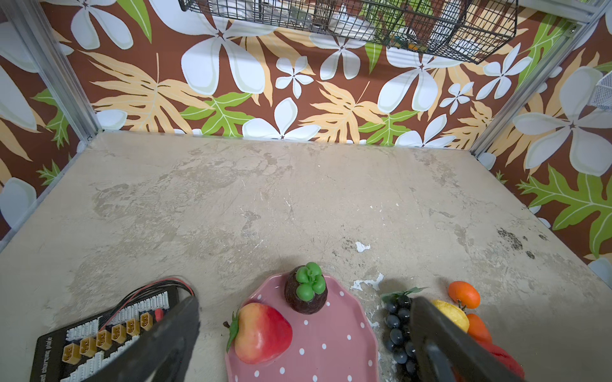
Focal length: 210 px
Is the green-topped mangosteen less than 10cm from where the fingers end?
no
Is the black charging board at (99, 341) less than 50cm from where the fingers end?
yes
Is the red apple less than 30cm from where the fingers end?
yes
